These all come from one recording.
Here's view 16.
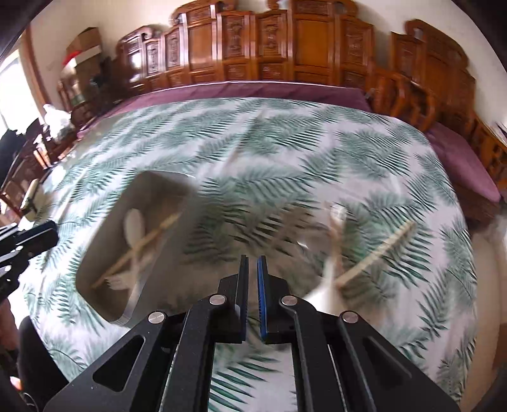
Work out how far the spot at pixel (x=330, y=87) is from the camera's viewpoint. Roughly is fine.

0.82 m

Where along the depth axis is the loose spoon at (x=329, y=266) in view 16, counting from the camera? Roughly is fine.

0.21 m

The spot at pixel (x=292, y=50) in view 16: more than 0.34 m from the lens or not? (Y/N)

Y

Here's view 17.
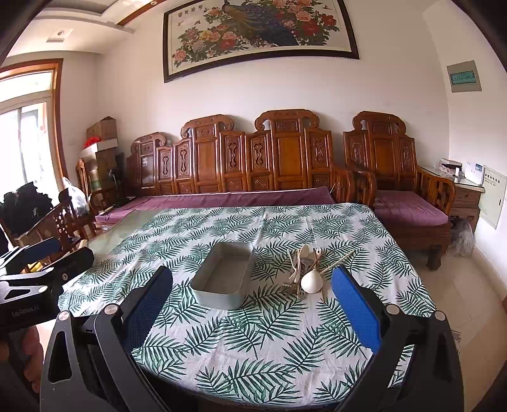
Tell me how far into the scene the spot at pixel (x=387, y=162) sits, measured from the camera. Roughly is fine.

1.28 m

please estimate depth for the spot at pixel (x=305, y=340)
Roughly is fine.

0.31 m

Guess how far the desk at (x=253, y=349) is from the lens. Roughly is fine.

0.31 m

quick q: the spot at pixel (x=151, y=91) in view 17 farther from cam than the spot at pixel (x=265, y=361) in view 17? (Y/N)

Y

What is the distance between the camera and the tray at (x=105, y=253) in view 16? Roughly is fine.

0.22 m

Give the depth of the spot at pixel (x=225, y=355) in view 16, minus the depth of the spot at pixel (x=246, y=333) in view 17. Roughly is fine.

-0.18 m

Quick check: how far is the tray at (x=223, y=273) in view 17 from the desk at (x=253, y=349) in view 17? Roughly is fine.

0.25 m

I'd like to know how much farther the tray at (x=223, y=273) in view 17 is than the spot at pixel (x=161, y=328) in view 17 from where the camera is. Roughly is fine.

0.17 m

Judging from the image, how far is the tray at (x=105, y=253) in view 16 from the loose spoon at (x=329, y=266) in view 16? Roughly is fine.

0.31 m

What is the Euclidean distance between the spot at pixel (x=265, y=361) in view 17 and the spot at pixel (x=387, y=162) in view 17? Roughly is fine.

1.63 m

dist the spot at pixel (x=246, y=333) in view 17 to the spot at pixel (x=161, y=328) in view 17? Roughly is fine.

0.19 m

